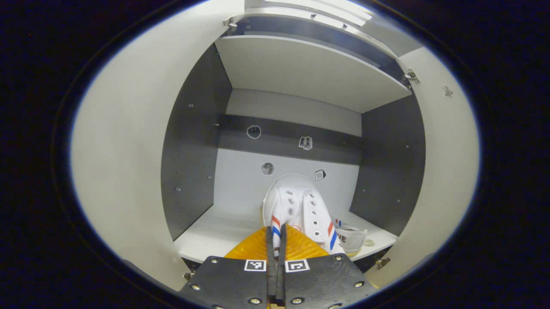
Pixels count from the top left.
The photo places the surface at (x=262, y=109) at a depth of 0.320m.
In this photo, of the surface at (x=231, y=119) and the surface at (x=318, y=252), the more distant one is the surface at (x=231, y=119).
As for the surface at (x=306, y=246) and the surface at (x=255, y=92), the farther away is the surface at (x=255, y=92).
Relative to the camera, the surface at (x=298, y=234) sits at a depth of 0.100m.
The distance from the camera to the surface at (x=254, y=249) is 0.078m.
